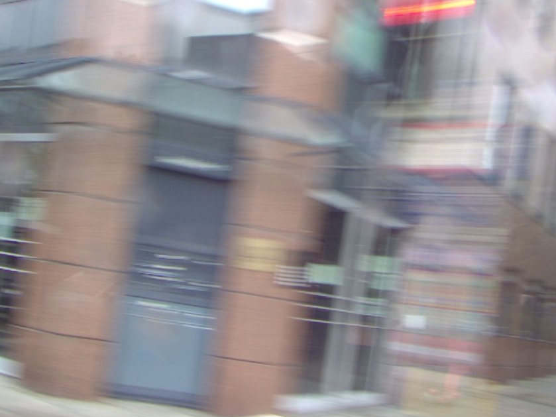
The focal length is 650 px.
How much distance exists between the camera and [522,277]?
1383cm

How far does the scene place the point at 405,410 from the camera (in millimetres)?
8903

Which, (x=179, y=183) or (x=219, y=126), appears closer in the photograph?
(x=219, y=126)

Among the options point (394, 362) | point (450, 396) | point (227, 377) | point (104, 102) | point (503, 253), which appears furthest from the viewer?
point (503, 253)

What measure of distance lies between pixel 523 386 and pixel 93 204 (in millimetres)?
11237

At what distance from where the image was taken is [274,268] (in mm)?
6721

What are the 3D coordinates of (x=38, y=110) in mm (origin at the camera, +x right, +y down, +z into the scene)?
(-2337, -902, 6779)

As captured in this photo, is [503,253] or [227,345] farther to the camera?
[503,253]

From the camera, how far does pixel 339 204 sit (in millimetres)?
7831

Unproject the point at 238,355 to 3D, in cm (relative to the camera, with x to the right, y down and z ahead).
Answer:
(-40, 144, 659)

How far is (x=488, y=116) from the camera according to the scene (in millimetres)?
2581

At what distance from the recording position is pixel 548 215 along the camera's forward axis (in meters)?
15.4

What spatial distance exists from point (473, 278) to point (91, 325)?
4.71 meters

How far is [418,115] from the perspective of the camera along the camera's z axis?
274cm

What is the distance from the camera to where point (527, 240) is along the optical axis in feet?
45.4

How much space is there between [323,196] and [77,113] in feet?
8.95

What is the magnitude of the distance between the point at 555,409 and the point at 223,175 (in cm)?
801

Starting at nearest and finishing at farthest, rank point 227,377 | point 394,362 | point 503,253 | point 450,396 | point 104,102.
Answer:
point 450,396
point 104,102
point 227,377
point 394,362
point 503,253

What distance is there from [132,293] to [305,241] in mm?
1875

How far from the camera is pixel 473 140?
2.61 metres

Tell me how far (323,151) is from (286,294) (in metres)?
1.54

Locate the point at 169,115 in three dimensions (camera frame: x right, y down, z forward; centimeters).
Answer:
(-97, -80, 620)

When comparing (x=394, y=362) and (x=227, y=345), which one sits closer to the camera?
(x=227, y=345)
